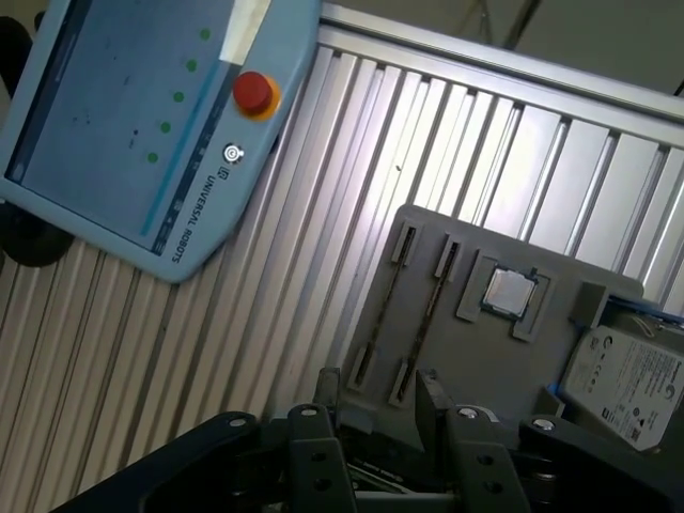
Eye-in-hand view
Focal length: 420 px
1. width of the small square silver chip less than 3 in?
Yes
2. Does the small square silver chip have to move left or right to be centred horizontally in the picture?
Left
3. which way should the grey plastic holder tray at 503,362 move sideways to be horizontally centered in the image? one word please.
Left
